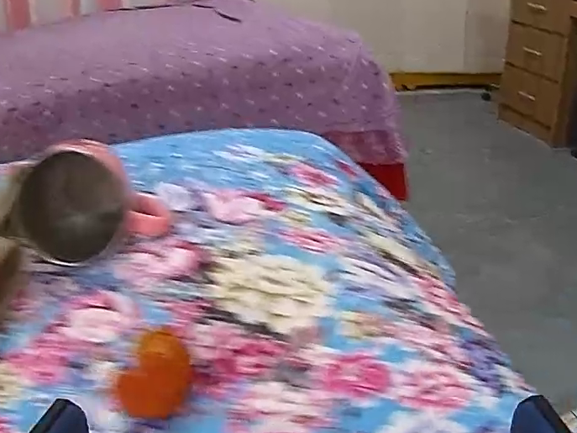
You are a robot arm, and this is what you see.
**Drag the orange peel horizontally toward the nearest side edge of the frame. Which of its sides is at the back, right or left?**
right

**If the orange peel were pushed directly away from the centre of the photo, which way would it move in the image, right or left?**
left

